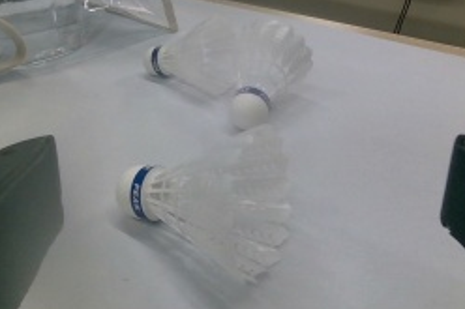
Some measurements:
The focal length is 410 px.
Prompt: Grasp planning: width of the white shuttlecock seen at (274, 62)?
Response: 4.5 cm

